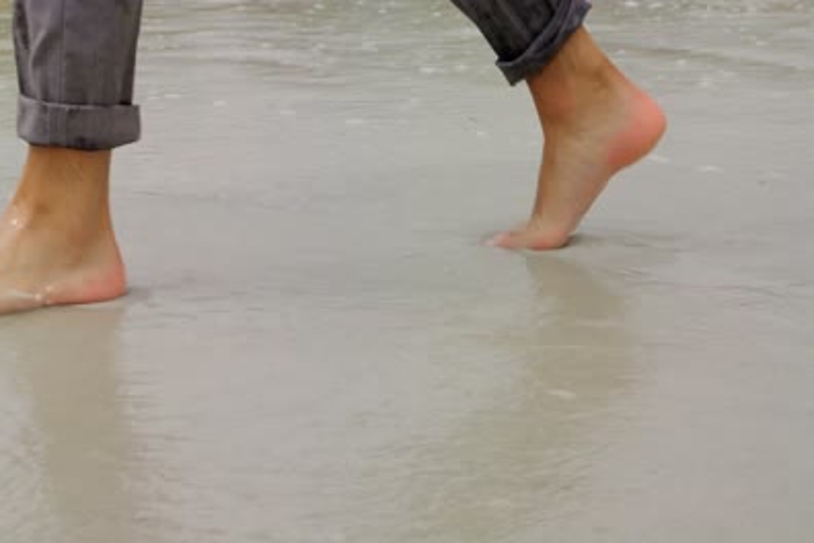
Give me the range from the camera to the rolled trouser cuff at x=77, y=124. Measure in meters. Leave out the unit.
2.214
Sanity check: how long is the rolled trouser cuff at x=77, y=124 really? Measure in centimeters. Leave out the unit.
11.8
